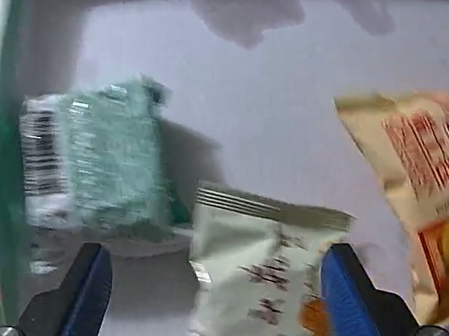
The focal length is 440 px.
Query: narrower than 2 cm, the green packet at (100, 160)?
A) Yes
B) No
Result: B
Query: Report the point-to-point distance between the yellow-orange packet at (428, 191) and the cream packet at (257, 306).
A) 4 cm
B) 8 cm
Result: B
